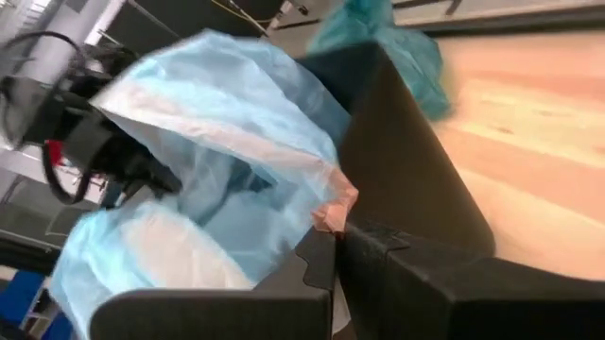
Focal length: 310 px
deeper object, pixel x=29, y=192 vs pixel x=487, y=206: Pixel x=29, y=192.
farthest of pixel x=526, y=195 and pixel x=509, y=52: Pixel x=509, y=52.
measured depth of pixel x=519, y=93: 342 mm.
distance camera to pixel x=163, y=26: 3916 mm.
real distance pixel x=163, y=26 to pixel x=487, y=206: 4547 mm.
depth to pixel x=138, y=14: 3812 mm.
